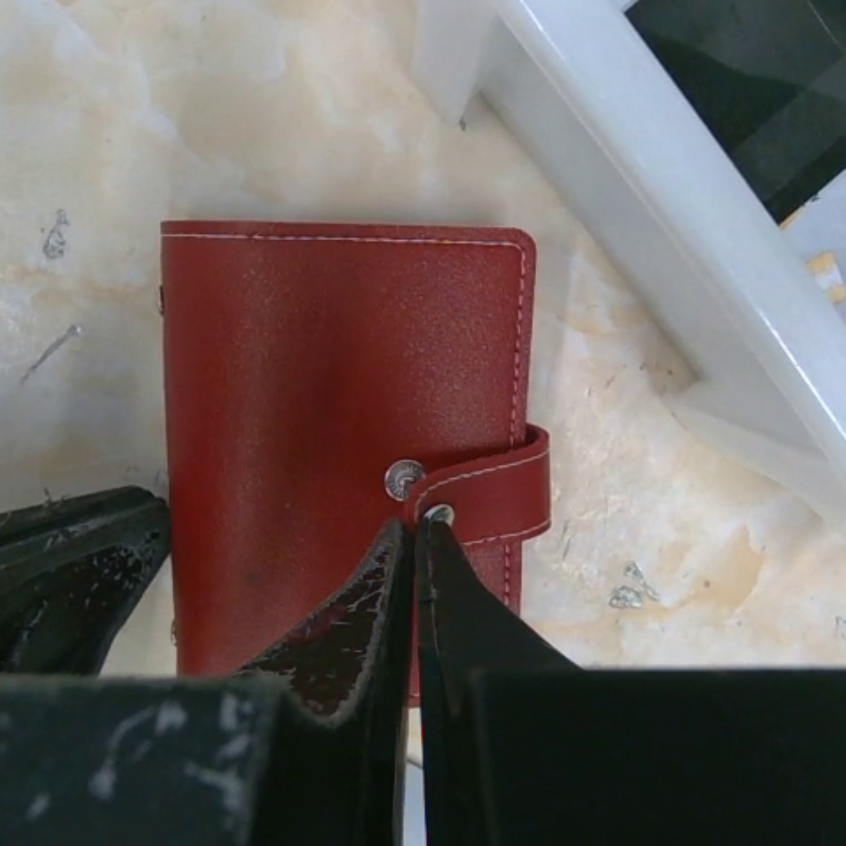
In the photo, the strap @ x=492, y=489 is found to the right of the gripper.
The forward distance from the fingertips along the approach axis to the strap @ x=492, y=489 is ten millimetres.
